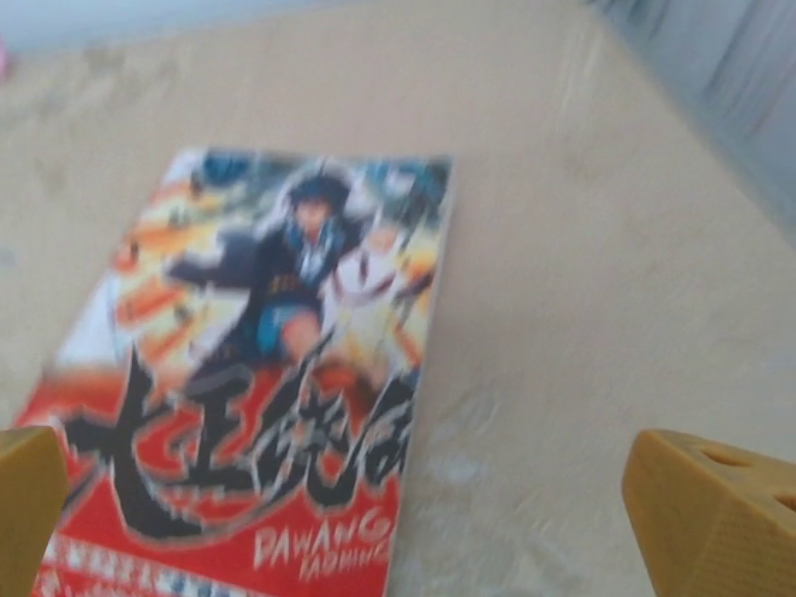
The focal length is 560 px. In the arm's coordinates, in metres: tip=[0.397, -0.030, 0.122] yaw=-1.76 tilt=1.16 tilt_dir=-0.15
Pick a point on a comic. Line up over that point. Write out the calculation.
Comic: pixel (227, 388)
Going straight down, the gripper lands at: (382, 583)
Offset right in the picture: about -0.061 m
Offset up in the picture: about 0.072 m
Picture right, in the arm's axes = (cos(yaw), sin(yaw)) = (cos(-1.76), sin(-1.76)) = (-0.188, -0.982)
Picture up, in the arm's axes = (-sin(yaw), cos(yaw)) = (0.982, -0.188)
Move = offset right * picture right + offset up * picture up = -0.061 * (-0.188, -0.982) + 0.072 * (0.982, -0.188) = (0.082, 0.046) m
Target = tip + move = (0.397, -0.030) + (0.082, 0.046) = (0.479, 0.016) m
Length of the move = sqrt(0.082^2 + 0.046^2) = 0.094 m
Already lined up (within 0.02 m)? 0.094 >= 0.02, so no
